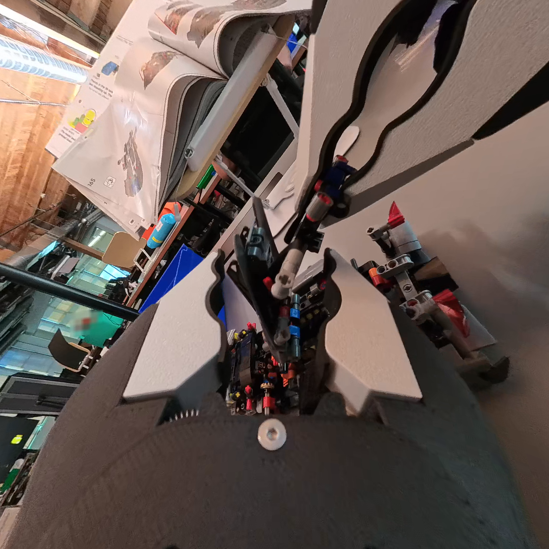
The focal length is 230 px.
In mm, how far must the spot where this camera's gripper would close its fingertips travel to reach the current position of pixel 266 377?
119

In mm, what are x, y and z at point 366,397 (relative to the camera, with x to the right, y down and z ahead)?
(24, 33, 61)

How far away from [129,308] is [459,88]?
3.560ft

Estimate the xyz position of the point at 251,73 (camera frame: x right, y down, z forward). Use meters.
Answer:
(-0.031, -0.272, 0.312)

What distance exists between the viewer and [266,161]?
4.102 feet

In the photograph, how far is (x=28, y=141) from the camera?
4320 millimetres

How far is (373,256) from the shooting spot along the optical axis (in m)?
0.219

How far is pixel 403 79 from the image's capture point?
1.061 ft

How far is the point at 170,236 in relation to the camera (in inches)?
68.89

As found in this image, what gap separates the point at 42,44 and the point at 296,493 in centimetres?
510.5

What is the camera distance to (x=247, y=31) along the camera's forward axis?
11.97 inches

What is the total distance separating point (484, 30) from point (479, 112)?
0.019 m

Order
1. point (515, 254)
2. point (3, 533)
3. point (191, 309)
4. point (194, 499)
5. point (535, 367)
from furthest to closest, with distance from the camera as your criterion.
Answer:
point (3, 533) → point (515, 254) → point (535, 367) → point (191, 309) → point (194, 499)

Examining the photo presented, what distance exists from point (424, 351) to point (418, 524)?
0.044 metres

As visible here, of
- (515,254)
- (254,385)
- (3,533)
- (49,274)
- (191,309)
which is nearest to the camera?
(191,309)

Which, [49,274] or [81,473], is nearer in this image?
[81,473]

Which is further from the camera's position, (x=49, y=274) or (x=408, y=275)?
(x=49, y=274)

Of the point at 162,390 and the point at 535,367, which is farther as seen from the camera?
the point at 535,367

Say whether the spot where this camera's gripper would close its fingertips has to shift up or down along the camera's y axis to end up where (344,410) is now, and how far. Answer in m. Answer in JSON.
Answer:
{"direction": "down", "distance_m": 0.049}

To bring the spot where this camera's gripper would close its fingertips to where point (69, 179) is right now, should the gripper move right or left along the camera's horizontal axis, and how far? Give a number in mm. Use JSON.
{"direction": "left", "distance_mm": 319}

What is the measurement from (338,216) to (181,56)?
0.376 meters

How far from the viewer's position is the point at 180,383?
2.46 inches

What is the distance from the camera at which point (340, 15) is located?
0.070 m

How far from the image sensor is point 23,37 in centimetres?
264.4

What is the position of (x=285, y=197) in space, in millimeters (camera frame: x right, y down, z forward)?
(21, -144, 433)

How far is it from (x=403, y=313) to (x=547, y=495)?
0.325ft

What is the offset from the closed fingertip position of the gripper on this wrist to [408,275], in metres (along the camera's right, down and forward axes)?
(0.091, 0.016, 0.006)
